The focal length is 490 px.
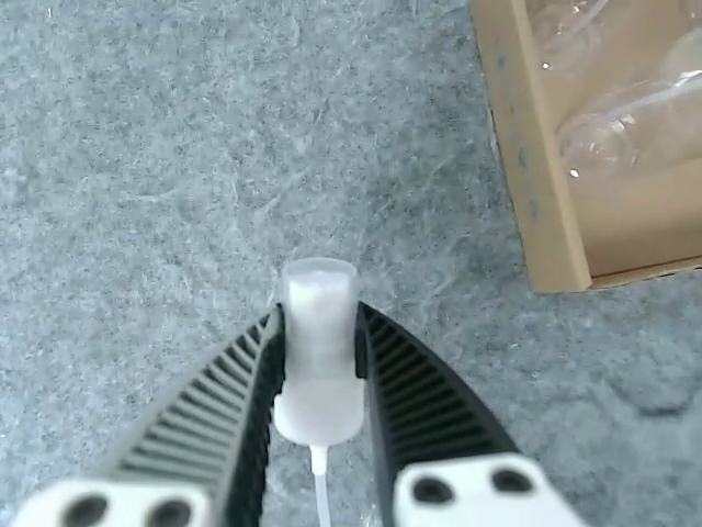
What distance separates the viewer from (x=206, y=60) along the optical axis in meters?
0.241

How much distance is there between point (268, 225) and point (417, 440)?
0.539 ft

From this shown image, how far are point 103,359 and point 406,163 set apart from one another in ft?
0.562

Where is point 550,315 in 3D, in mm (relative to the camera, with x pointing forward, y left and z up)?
(230, -93, -22)

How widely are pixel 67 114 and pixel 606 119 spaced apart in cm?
26.0

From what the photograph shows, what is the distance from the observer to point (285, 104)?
23.9cm

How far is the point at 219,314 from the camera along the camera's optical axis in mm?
234

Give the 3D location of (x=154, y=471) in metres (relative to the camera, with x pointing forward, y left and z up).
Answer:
(0.080, 0.032, -0.033)

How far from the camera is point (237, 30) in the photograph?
24.1 cm

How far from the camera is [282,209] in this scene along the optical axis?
9.30 inches

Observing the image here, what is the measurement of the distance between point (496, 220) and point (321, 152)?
3.50 inches

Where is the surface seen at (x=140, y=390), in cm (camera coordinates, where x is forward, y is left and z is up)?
(23.4, 9.8, -5.8)

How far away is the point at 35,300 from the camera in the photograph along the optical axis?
0.238 m

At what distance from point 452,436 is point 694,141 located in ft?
0.750

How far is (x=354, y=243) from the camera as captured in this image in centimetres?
23.4

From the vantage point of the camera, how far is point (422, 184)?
0.771ft

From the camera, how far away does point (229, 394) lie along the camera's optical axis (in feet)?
0.324

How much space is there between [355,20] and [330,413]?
19.2cm
